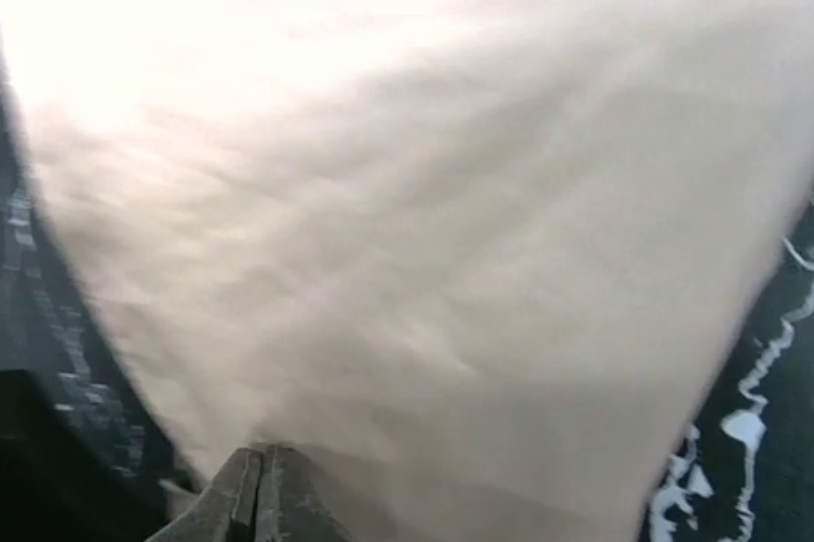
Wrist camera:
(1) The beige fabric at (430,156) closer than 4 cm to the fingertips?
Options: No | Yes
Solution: No
